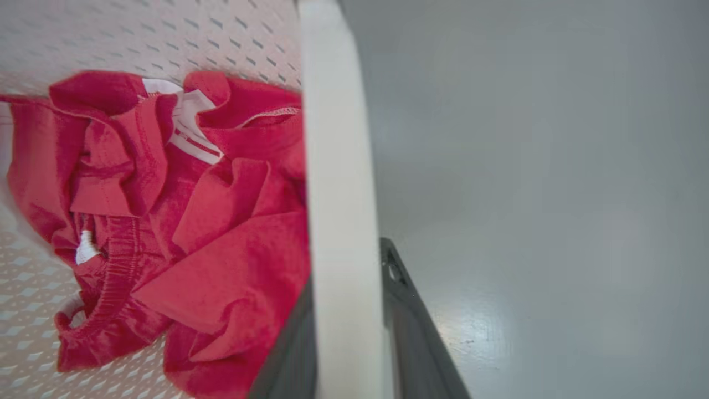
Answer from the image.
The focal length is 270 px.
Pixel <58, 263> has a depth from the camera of 169 mm.
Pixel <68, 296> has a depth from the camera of 169 mm.
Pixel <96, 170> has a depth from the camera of 164 mm.
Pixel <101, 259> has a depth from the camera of 165 mm.
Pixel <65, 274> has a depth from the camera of 169 mm.
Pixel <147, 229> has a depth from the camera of 169 mm.
